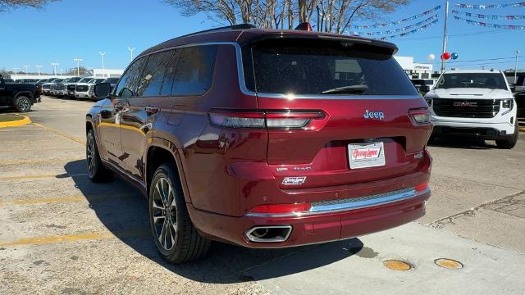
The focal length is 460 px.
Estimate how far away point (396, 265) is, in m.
3.697
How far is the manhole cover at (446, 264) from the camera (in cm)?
372.1
